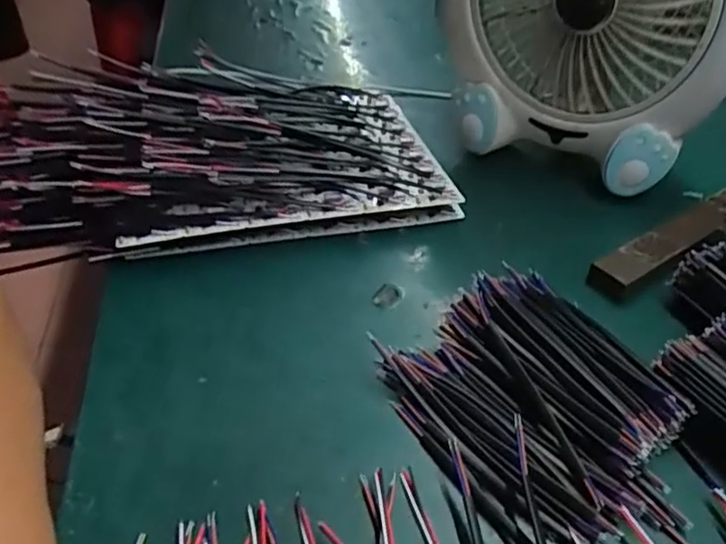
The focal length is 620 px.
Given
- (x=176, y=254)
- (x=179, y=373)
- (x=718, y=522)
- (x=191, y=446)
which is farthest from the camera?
(x=176, y=254)

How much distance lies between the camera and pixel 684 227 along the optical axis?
1.371ft

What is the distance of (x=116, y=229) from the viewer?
428 millimetres

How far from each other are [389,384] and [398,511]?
7.9 centimetres

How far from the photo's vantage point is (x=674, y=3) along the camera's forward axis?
0.441 metres

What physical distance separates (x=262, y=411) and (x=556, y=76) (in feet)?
1.218

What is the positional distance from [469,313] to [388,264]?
3.36 inches

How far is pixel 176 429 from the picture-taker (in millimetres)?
333

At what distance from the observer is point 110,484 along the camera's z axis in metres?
0.305

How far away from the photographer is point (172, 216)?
444 millimetres

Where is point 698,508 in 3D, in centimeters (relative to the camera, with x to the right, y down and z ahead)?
(16.1, 11.4, 27.9)

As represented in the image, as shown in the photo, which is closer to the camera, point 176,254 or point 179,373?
point 179,373

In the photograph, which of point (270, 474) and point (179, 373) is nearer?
point (270, 474)

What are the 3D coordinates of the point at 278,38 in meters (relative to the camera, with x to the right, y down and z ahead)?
(-0.109, -0.311, 0.861)

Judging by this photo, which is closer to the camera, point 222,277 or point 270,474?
point 270,474

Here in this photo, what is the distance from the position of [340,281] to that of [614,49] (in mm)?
310

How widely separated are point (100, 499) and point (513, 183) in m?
0.410

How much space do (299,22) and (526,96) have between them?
455 millimetres

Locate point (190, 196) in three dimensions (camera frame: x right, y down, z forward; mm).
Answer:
(-116, -51, 445)

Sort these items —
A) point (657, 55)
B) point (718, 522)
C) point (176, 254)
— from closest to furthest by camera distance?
point (718, 522) → point (176, 254) → point (657, 55)

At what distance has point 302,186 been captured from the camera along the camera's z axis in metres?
0.468

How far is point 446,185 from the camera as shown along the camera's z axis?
1.596 feet

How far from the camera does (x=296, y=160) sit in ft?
1.594
